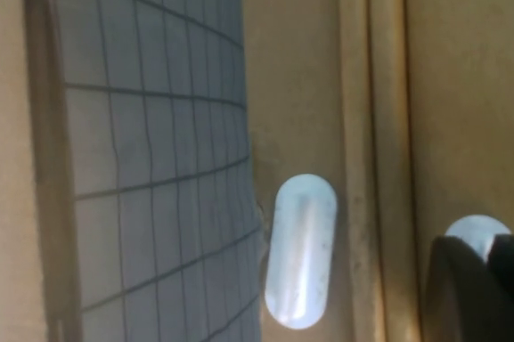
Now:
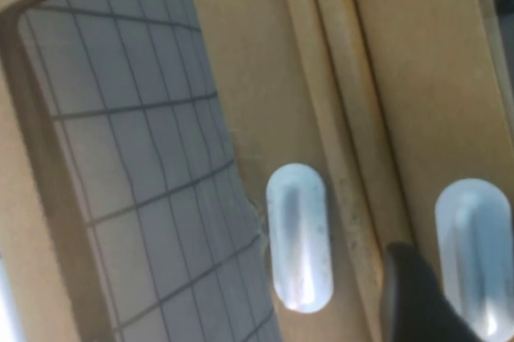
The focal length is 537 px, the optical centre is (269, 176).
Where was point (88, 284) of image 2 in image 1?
[64, 260]
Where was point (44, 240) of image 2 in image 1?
[29, 206]
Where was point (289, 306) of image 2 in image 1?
[278, 320]
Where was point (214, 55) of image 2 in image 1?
[250, 50]
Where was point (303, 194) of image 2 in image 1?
[314, 207]
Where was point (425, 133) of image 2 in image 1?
[451, 167]
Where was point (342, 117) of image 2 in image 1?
[370, 136]
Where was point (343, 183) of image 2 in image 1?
[359, 203]
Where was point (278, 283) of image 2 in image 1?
[270, 295]
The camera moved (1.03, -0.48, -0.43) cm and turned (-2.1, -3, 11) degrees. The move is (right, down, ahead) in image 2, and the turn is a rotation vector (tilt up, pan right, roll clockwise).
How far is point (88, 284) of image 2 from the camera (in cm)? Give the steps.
Match in image 1: (64, 260)
Lens distortion: small
Without the rotation = (64, 260) rotated by (2.1, 3, -11) degrees = (114, 273)
Shift in x = 114 − 88 = 26 px
Pixels from centre = 114 − 269 = -155 px
Depth = (focal length × move right − pixels from centre × move ahead) / shift = (537 × 1.03 − (-155) × (-0.43)) / 26 = (553.11 − 66.65) / 26 = 486.46 / 26 = 18.7 cm
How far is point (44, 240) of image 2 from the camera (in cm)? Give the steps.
Match in image 1: (29, 206)
Lens distortion: small
Without the rotation = (29, 206) rotated by (2.1, 3, -11) degrees = (70, 227)
Shift in x = 70 − 44 = 26 px
Pixels from centre = 70 − 269 = -199 px
Depth = (focal length × move right − pixels from centre × move ahead) / shift = (537 × 1.03 − (-199) × (-0.43)) / 26 = (553.11 − 85.57) / 26 = 467.54 / 26 = 18.0 cm
